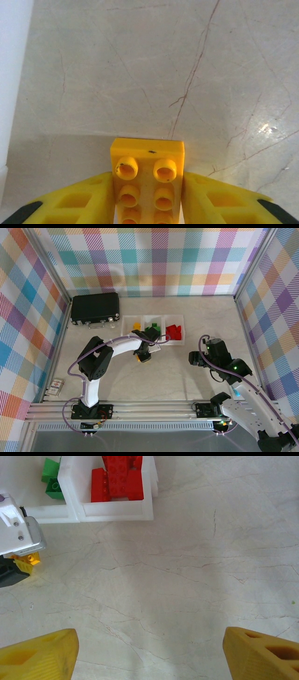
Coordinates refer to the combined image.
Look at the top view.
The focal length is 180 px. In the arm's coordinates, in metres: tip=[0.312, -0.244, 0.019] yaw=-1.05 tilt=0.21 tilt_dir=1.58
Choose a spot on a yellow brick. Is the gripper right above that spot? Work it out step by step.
Yellow brick: at (147, 179)
Where the gripper would land: (148, 182)
Gap right in the picture ≈ 0.002 m
Gap up in the picture ≈ 0.010 m
Picture right, in the arm's axes = (cos(yaw), sin(yaw)) = (cos(-1.05), sin(-1.05)) = (0.498, -0.867)
Picture up, in the arm's axes = (-sin(yaw), cos(yaw)) = (0.867, 0.498)
Move = gap right · picture right + gap up · picture up = 0.002 · (0.498, -0.867) + 0.010 · (0.867, 0.498) = (0.010, 0.003) m
Goal = tip + move = (0.312, -0.244) + (0.010, 0.003) = (0.322, -0.241) m
Distance to move = √(0.010² + 0.003²) = 0.010 m
Lined up (within 0.02 m)? 0.010 < 0.02, so yes
